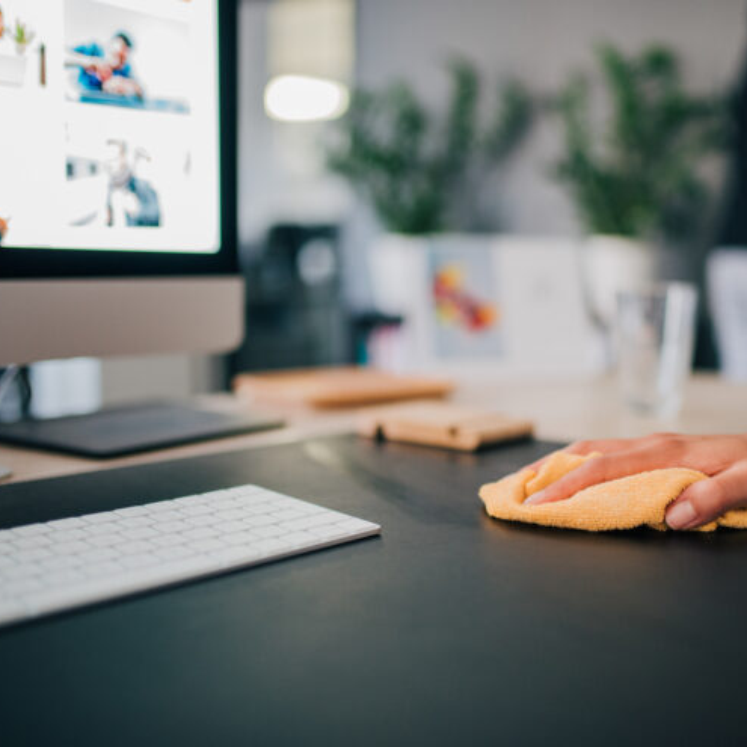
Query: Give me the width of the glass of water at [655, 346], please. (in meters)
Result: 0.065 m.
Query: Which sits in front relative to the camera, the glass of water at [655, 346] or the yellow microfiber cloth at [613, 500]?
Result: The yellow microfiber cloth.
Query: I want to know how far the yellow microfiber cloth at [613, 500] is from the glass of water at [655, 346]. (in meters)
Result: 0.389 m.
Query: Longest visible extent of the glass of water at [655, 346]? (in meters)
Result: 0.112 m.
